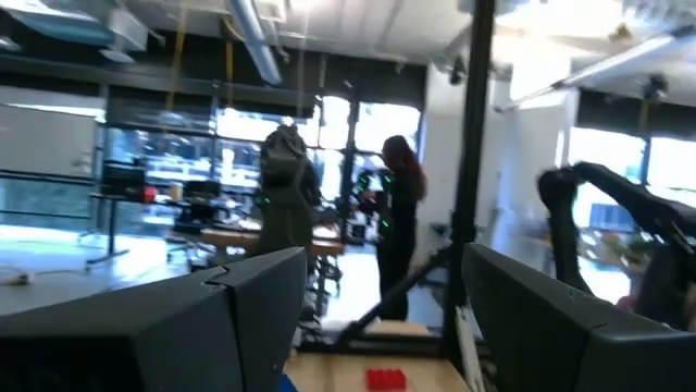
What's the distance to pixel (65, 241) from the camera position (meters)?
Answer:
4.095
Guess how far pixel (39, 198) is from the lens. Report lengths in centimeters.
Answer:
410.7
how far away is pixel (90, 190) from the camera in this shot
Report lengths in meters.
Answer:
4.178
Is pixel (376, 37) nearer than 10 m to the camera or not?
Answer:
Yes
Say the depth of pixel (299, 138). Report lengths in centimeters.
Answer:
63.1
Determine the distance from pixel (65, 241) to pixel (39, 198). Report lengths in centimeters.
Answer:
59.2
